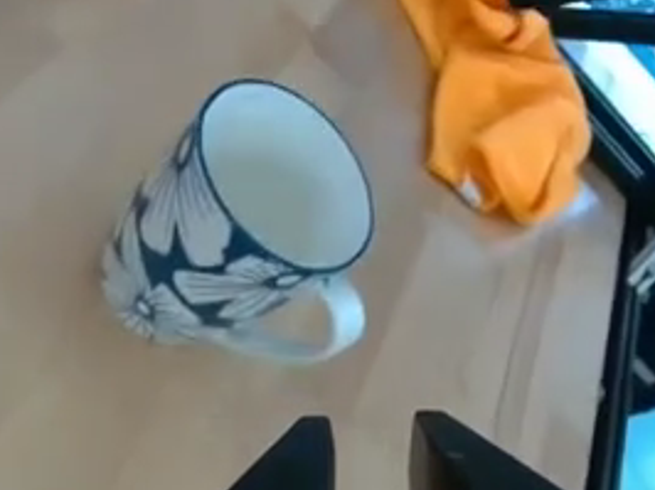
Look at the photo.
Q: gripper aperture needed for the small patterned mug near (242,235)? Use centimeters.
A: about 9.6 centimeters
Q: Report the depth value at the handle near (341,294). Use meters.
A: about 0.307 meters
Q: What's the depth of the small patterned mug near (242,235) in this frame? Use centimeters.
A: about 28.2 centimeters
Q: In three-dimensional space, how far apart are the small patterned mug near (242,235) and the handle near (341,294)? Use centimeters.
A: about 4.9 centimeters
